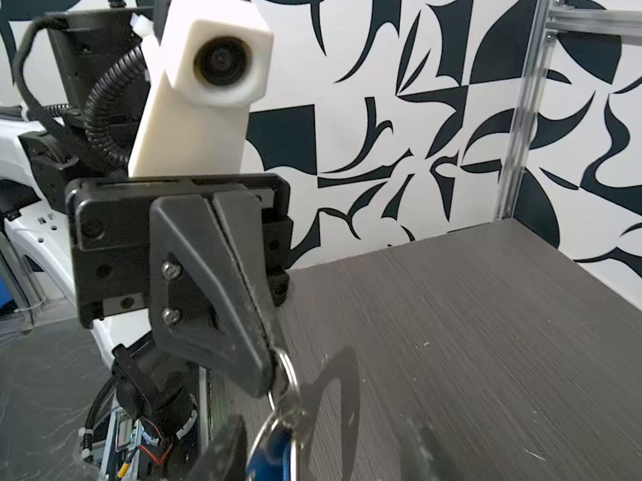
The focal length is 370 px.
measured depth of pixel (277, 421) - 124 mm
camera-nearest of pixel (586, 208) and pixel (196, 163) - pixel (196, 163)
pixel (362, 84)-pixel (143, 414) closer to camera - pixel (143, 414)
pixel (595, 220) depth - 714 mm
